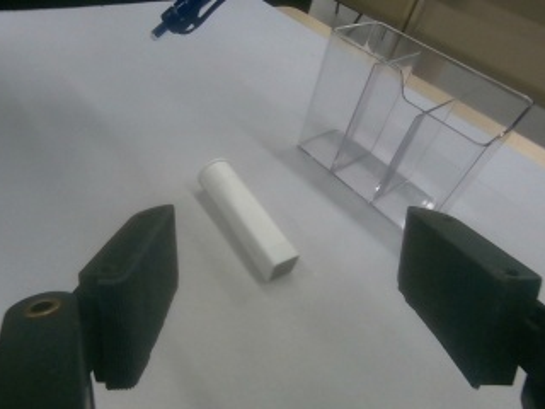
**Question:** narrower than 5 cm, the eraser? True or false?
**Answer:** true

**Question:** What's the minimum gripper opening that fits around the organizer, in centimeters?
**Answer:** approximately 12.6 cm

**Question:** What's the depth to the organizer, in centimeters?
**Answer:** approximately 23.3 cm

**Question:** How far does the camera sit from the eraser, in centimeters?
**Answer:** approximately 21.6 cm

